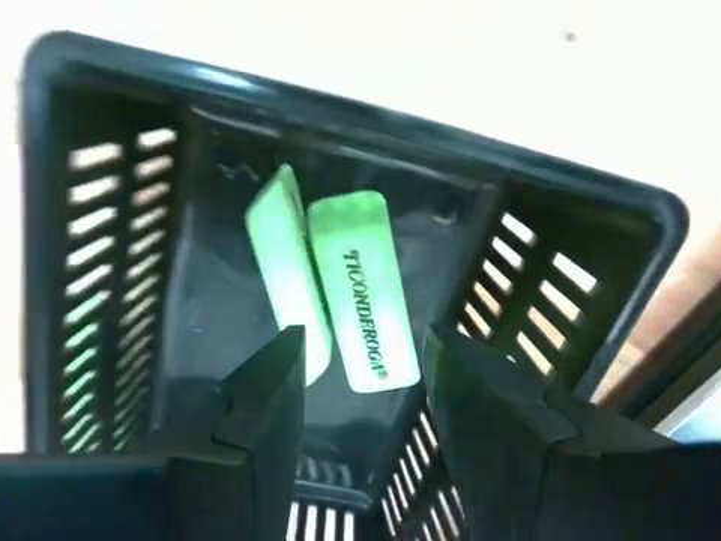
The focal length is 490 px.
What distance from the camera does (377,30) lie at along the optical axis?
0.397 ft

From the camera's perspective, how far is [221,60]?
4.80 inches

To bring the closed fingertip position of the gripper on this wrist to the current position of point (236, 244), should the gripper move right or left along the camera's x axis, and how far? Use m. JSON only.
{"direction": "left", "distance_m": 0.039}

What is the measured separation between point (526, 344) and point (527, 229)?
0.029m

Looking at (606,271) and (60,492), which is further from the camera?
(606,271)

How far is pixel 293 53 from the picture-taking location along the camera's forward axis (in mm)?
122

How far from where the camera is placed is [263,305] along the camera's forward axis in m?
0.152

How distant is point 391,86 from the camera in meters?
0.126

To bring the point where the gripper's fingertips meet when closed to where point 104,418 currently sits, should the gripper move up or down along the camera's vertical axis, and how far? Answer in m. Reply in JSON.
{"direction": "down", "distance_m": 0.024}

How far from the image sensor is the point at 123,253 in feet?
0.387

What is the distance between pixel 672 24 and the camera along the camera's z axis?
12.3cm

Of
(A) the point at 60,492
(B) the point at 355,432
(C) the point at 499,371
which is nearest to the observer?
(A) the point at 60,492

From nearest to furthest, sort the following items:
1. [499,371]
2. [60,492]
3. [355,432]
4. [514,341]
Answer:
[60,492] → [499,371] → [514,341] → [355,432]

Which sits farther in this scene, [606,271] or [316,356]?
[316,356]

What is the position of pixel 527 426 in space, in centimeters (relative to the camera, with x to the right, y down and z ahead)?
(2.1, 2.0, 6.4)

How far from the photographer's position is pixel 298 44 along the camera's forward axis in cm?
12.1

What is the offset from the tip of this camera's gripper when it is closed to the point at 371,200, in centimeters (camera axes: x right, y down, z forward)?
(0.0, -3.6, 1.8)

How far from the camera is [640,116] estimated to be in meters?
0.132

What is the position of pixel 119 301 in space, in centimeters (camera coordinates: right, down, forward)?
(-6.2, 0.8, 12.3)

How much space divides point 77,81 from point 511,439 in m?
0.086

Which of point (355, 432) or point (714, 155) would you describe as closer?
point (714, 155)

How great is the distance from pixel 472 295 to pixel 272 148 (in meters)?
0.070

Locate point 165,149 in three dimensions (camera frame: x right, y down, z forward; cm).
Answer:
(-4.9, -3.0, 12.0)

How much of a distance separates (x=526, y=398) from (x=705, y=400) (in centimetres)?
10.2

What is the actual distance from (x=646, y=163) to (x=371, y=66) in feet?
0.259

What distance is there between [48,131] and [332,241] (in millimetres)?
64

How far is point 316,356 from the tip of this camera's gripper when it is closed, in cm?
2.6
